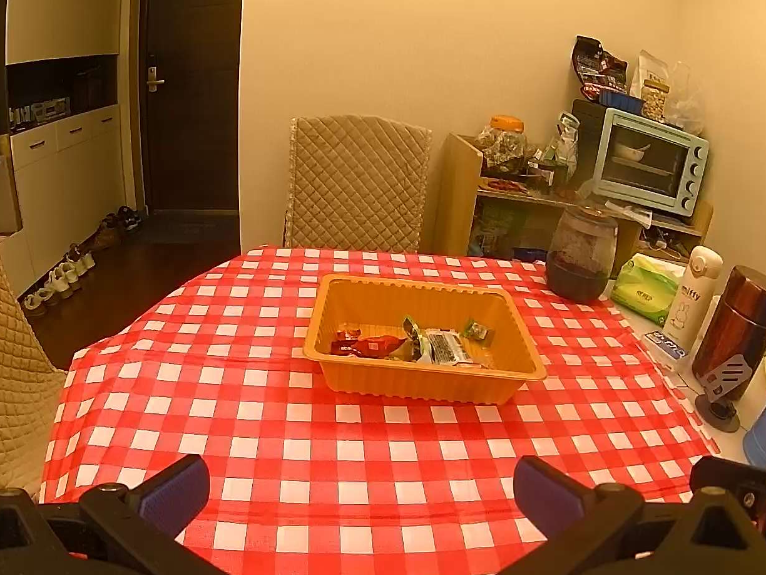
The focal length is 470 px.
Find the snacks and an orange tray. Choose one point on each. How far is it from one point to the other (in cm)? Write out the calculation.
Snacks: at (411, 344), depth ≈ 60.9 cm
Orange tray: at (505, 319), depth ≈ 63.2 cm
Gap in the image plane ≈ 14.0 cm
Depth gap = 63.2 - 60.9 = 2.3 cm
Distance = sqrt(gap in the image plane^2 + depth gap^2) = sqrt(14.0^2 + 2.3^2) = 14.2 cm
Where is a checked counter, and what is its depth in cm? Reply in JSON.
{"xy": [312, 451], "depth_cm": 47.3}
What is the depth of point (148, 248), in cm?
272.0
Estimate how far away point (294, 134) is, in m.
1.290
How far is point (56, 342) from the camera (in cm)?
185.7
